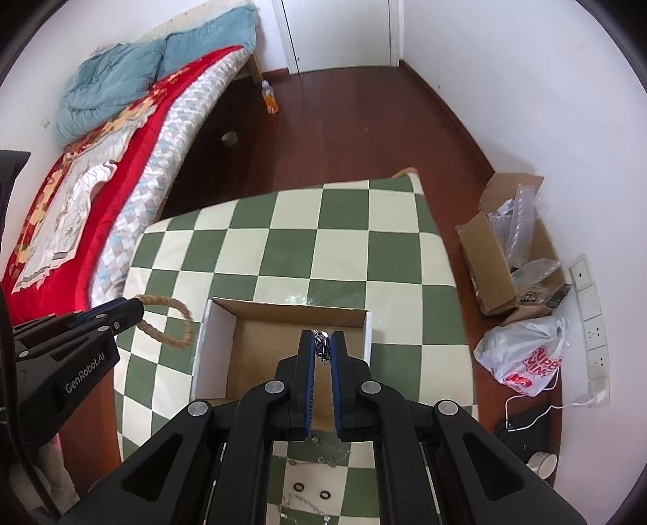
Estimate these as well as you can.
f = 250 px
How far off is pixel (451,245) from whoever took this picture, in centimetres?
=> It's 83 cm away.
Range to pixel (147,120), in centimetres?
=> 62 cm.
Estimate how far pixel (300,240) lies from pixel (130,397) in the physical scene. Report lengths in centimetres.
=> Looks like 41 cm.
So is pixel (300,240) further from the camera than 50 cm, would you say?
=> no
